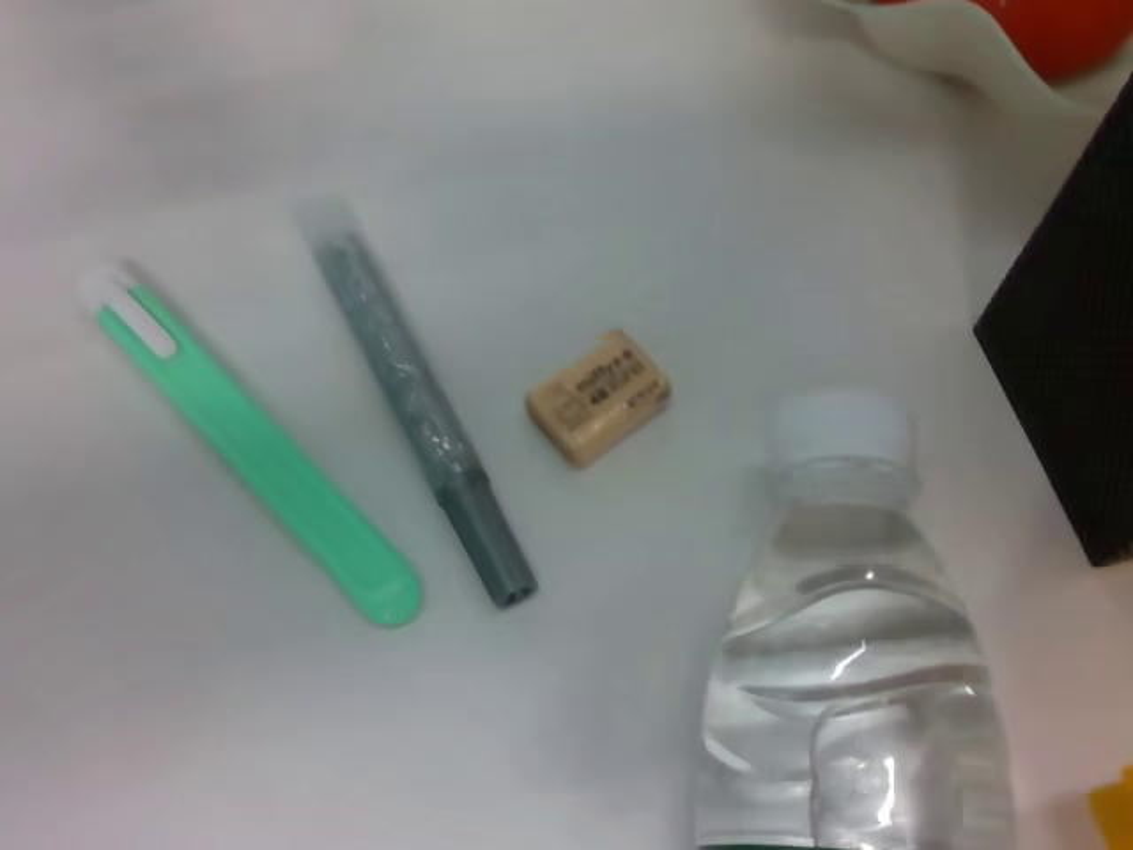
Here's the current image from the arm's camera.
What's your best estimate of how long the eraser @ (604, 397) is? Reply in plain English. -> Best guess, 0.032 m.
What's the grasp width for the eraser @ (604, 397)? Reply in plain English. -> roughly 0.022 m
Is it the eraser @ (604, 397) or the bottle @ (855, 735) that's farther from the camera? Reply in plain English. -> The farther one is the eraser.
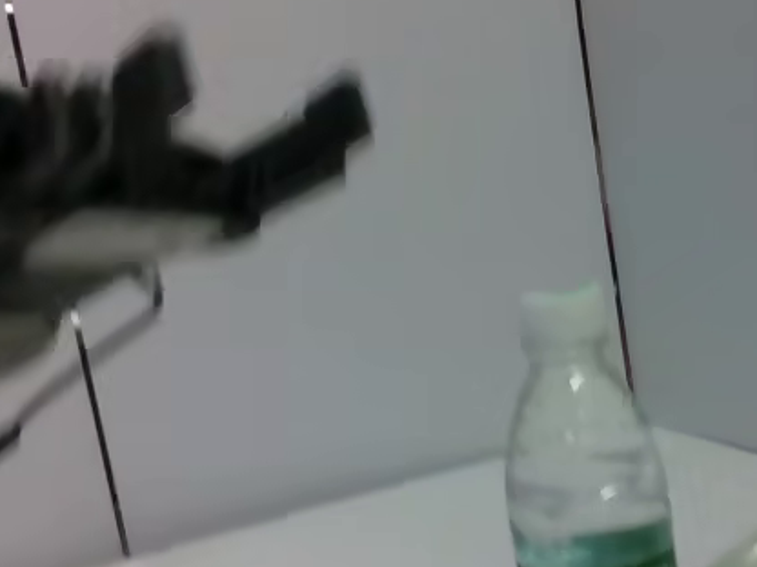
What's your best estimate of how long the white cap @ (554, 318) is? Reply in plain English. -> Best guess, 0.029 m.
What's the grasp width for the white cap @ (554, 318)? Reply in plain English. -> roughly 0.018 m
